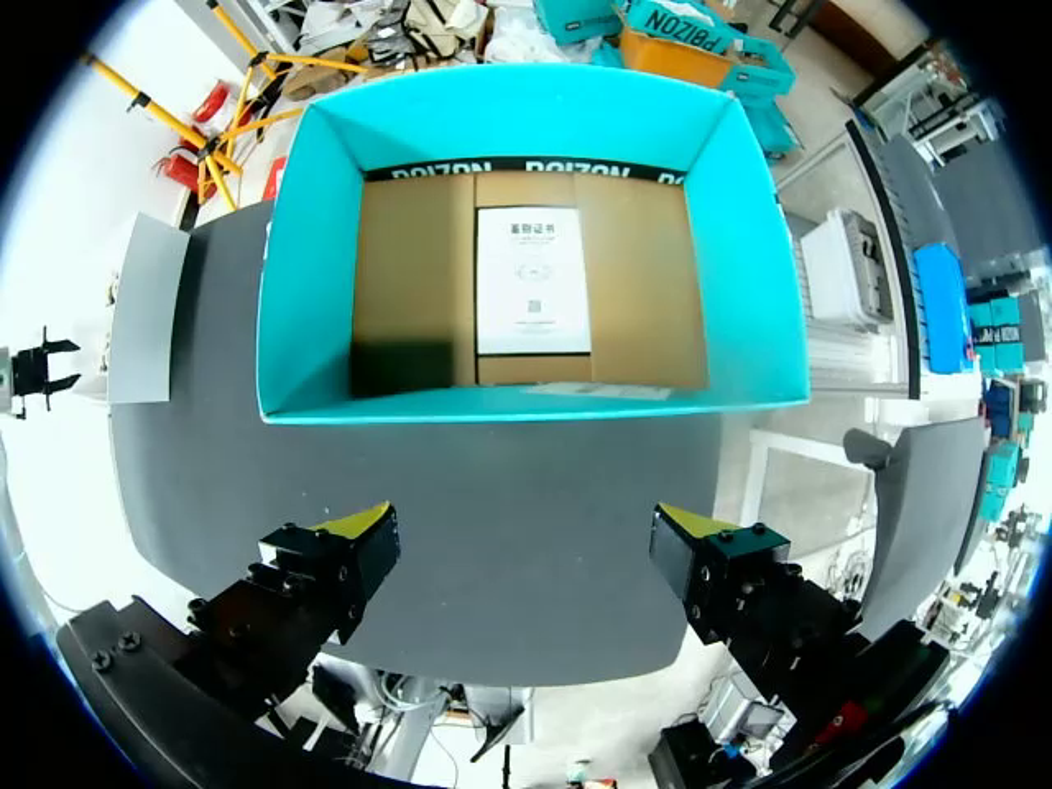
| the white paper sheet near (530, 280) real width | 11.1 cm |
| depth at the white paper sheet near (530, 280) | 34.6 cm |
